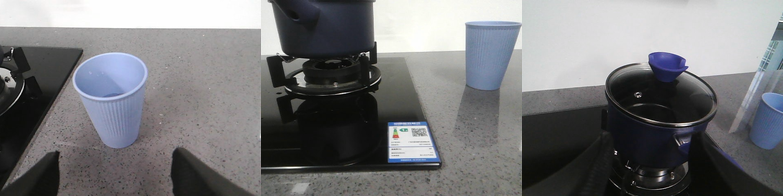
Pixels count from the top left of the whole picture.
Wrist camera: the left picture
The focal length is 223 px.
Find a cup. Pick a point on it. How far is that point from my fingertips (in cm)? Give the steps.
Where the fingertips would meet: pixel (117, 166), depth ~ 11.7 cm
Cup: pixel (111, 98), depth ~ 21.8 cm
Forward = object depth - fingertip depth = 21.8 - 11.7 = 10.1 cm
Right of the fingertips ~ -0.5 cm
Down from the fingertips ~ -3.8 cm
Distance = sqrt(forward**2 + right**2 + down**2) = sqrt(10.1**2 + (-0.5)**2 + (-3.8)**2) = 10.8 cm
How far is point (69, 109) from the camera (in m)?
0.365
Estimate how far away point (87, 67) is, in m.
0.266
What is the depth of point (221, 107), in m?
0.333
